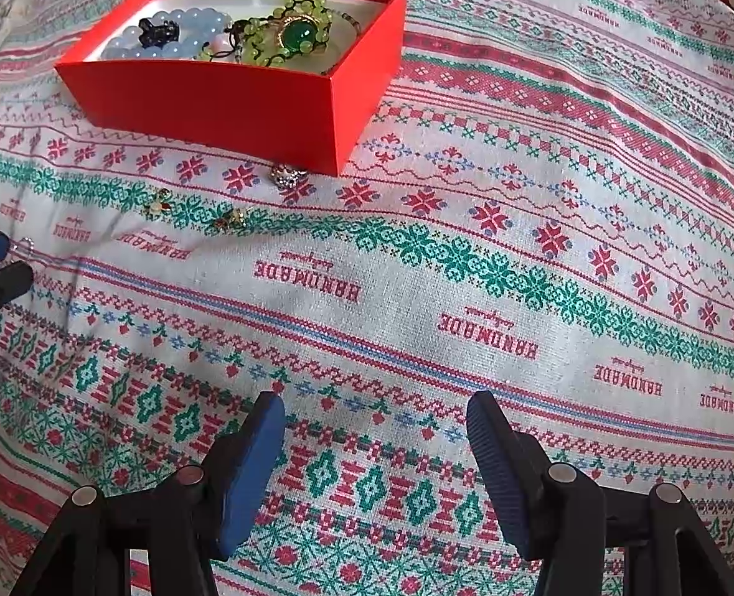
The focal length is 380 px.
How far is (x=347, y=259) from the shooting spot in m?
0.141

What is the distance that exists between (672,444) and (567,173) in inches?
5.56

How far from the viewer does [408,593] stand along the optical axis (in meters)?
0.103

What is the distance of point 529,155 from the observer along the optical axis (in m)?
0.168

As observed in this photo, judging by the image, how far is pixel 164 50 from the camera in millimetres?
147

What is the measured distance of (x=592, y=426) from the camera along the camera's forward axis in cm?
13.1

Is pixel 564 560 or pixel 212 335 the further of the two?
pixel 212 335

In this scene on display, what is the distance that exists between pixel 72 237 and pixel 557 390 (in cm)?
24.0

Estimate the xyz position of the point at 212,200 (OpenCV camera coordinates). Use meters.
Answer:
(-0.071, -0.045, 0.162)

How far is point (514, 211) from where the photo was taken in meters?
0.154

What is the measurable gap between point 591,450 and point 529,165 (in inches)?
5.29

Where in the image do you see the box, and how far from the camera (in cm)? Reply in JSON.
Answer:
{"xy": [239, 99], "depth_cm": 13.5}

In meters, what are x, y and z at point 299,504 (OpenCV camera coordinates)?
(-0.023, 0.068, 0.112)

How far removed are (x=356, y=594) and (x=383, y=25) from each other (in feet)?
0.722

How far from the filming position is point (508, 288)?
144 mm

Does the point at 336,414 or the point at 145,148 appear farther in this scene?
the point at 145,148

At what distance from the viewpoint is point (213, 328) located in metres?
0.143

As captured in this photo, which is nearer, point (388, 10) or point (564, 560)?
point (564, 560)

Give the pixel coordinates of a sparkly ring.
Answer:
(291,175)
